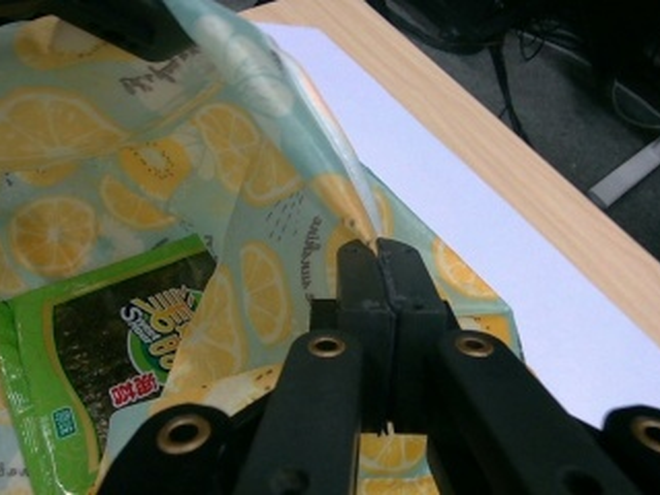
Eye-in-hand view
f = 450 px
Between the spot at pixel column 547, row 374 and the spot at pixel column 636, row 265, what's closest to the camera? spot at pixel column 547, row 374
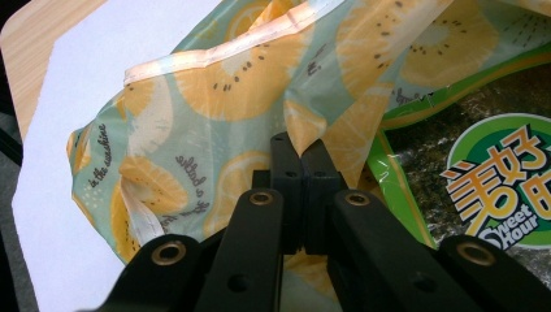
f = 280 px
Between the spot at pixel column 221, row 24 and the spot at pixel column 486, row 232, what's closest to the camera? spot at pixel column 486, row 232
